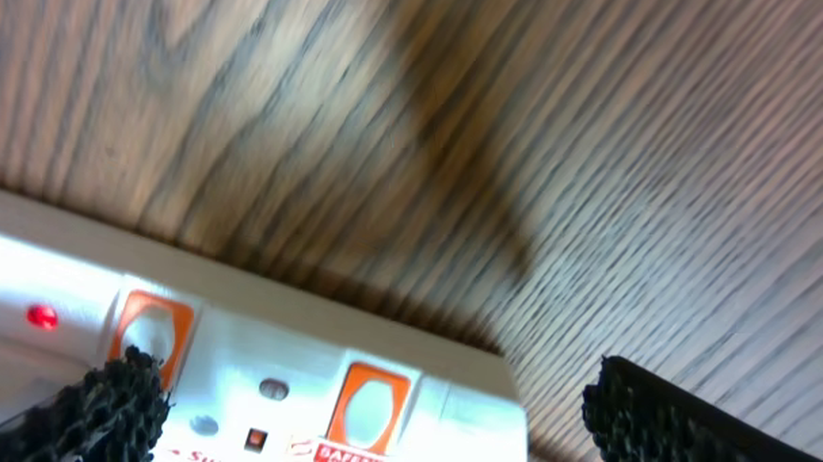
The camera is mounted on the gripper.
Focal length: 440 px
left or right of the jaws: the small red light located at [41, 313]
For the small red light located at [41, 313], it's left.

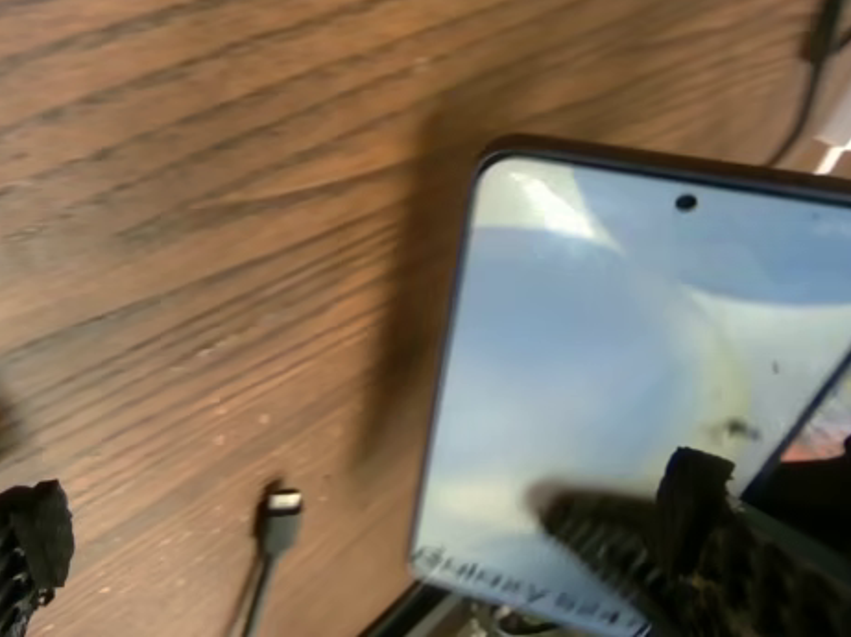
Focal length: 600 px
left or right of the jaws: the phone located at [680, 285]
For the phone located at [680, 285], it's right.

